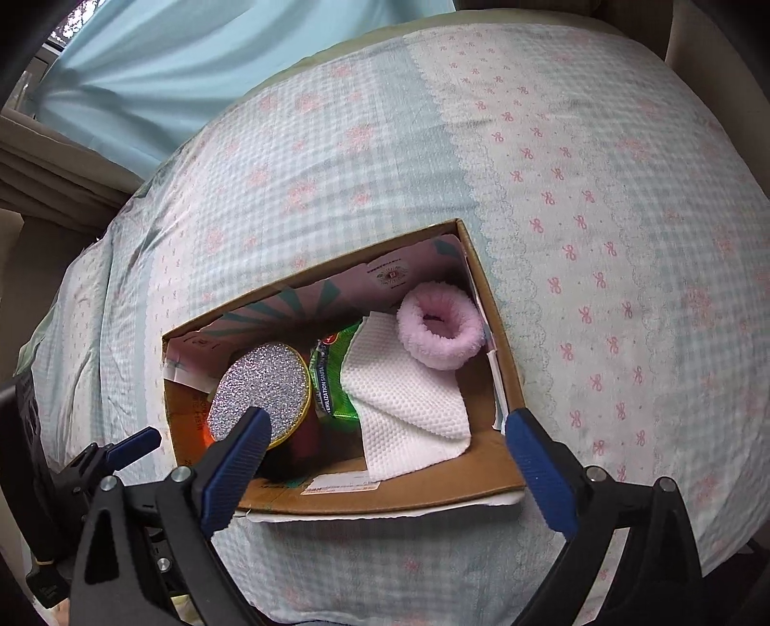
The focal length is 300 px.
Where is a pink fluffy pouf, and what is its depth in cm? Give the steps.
Position in the image: (439, 322)
Opposite edges: (410, 291), (467, 359)
Apparent span = √((467 - 410)² + (359 - 291)²) = 89 px
Physical span ≈ 6.6 cm
Distance from the camera = focal length · physical span / apparent span = 300 · 6.6 / 89 = 22.2 cm
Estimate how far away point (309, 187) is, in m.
0.340
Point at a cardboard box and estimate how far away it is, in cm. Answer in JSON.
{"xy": [308, 305], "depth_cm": 24.5}
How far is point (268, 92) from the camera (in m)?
0.419
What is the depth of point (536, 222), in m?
0.247
